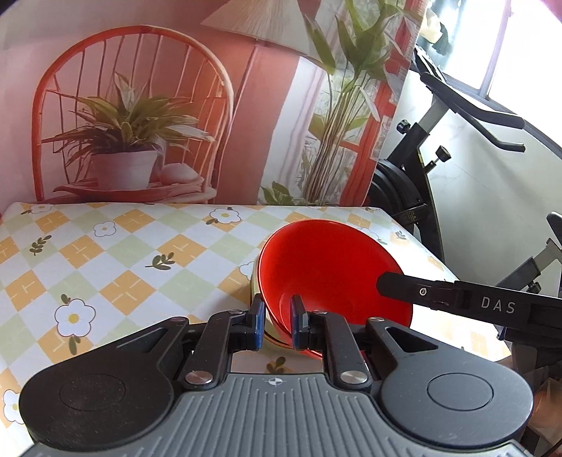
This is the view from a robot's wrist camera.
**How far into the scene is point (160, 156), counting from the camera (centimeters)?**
50.1

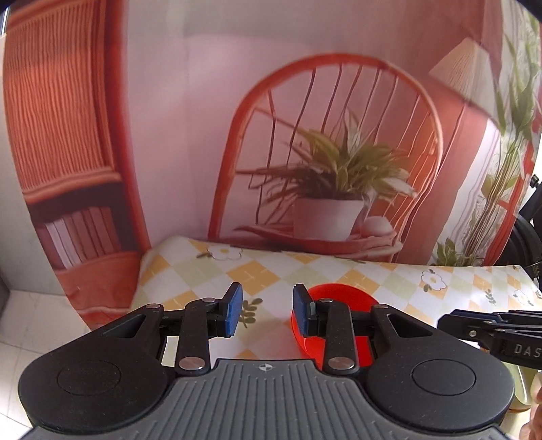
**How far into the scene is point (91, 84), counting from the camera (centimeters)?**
23.0

